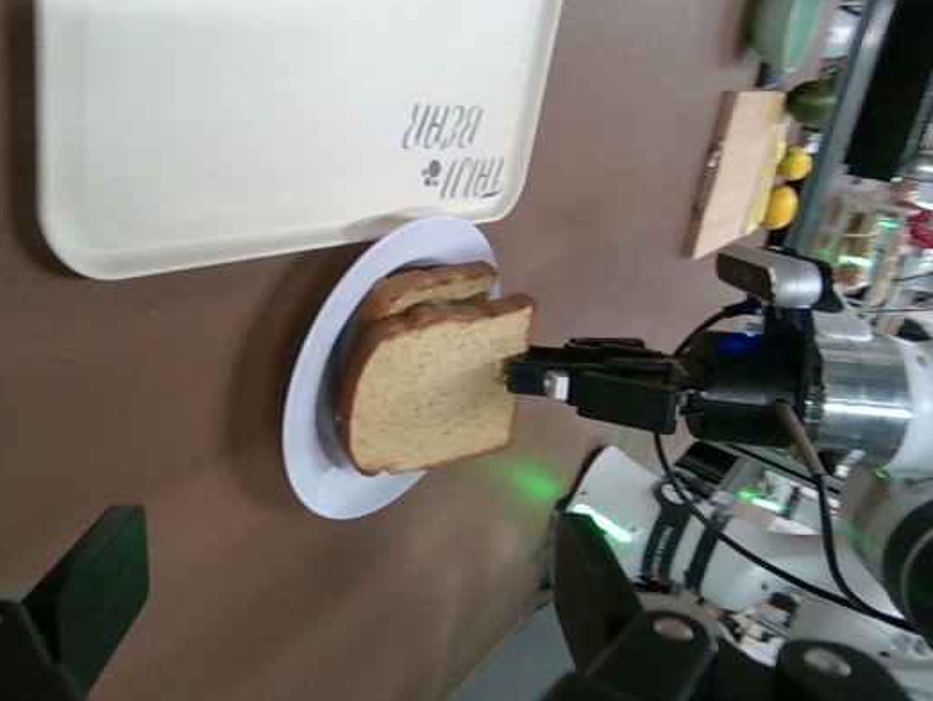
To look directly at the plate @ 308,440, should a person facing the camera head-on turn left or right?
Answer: right
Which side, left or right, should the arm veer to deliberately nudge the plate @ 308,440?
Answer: left
